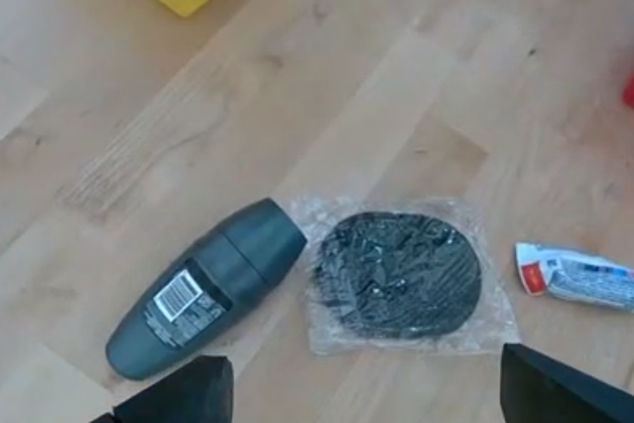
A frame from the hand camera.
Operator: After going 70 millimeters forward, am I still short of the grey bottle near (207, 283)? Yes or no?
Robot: Yes
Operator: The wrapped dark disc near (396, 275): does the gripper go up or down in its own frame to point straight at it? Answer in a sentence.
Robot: Shift down.
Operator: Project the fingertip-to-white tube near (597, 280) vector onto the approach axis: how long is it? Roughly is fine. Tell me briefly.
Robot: Roughly 188 millimeters.
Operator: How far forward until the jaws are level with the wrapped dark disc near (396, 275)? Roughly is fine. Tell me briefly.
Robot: Around 184 millimeters forward.
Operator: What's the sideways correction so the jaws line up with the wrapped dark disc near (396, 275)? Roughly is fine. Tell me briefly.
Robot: 35 millimeters to the right, more or less.
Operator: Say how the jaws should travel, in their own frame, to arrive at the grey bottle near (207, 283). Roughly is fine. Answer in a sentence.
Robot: Move 62 millimeters to the left, 35 millimeters down and 137 millimeters forward.
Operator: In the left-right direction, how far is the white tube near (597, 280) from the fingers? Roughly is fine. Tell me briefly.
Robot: 154 millimeters to the right, approximately.
